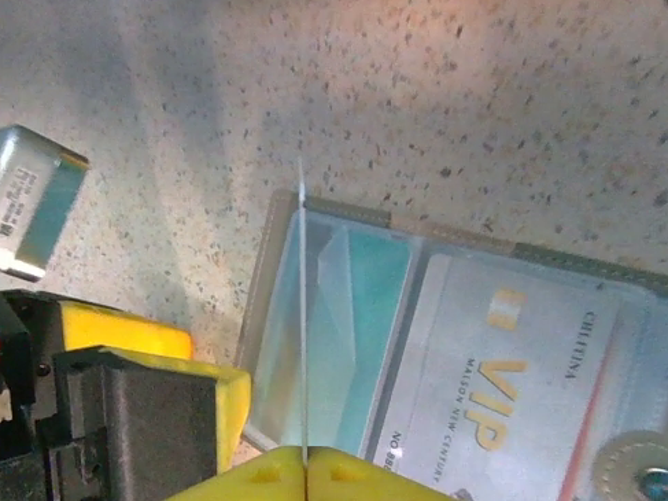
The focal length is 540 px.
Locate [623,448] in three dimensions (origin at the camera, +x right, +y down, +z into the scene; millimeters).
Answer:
(72, 49, 134)

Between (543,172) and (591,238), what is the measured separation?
2.4 centimetres

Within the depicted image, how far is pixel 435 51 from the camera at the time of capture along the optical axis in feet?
0.63

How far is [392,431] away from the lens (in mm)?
171

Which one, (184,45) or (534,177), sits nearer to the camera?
(534,177)

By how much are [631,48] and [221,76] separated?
17.8 cm

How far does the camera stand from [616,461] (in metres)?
0.13

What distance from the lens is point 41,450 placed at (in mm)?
142

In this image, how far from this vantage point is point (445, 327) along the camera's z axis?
0.540 feet

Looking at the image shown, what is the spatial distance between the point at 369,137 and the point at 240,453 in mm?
141

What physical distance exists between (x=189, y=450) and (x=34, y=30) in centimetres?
40.3

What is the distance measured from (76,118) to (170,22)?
0.11m

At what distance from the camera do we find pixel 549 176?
0.534 ft

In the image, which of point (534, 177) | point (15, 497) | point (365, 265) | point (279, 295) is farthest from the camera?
point (279, 295)

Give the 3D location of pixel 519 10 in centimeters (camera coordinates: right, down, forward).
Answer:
(5.8, -7.5, 17.6)

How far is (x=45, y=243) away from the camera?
16.1 centimetres

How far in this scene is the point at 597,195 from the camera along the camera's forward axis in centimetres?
15.4

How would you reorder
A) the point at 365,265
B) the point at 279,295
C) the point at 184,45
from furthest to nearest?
the point at 184,45, the point at 279,295, the point at 365,265

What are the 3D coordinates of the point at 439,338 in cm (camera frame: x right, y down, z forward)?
(3.2, 2.7, 16.5)

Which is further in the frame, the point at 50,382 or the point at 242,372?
the point at 242,372

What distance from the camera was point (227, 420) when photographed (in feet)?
0.57

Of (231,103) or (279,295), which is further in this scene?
(231,103)
